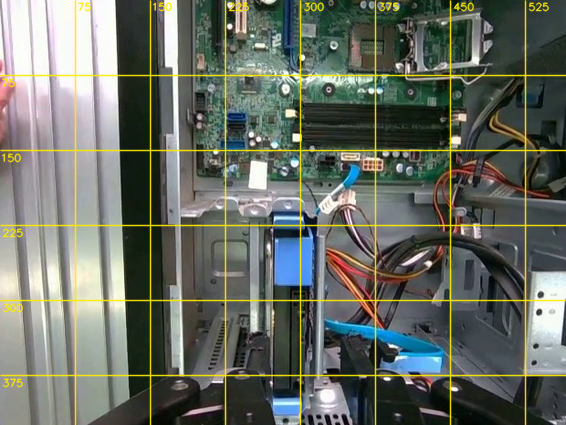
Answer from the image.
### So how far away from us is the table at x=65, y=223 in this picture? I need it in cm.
34.7cm

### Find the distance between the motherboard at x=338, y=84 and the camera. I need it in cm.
32.9cm

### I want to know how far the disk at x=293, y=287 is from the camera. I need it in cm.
20.2cm

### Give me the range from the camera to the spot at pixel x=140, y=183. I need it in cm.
17.4cm

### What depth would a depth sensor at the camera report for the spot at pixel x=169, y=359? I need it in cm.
18.6cm

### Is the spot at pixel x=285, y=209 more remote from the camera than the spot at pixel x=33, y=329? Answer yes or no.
no

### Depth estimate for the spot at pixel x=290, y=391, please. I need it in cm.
20.7cm

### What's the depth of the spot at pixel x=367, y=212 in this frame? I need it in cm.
35.1cm

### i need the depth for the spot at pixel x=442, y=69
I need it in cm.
31.6cm

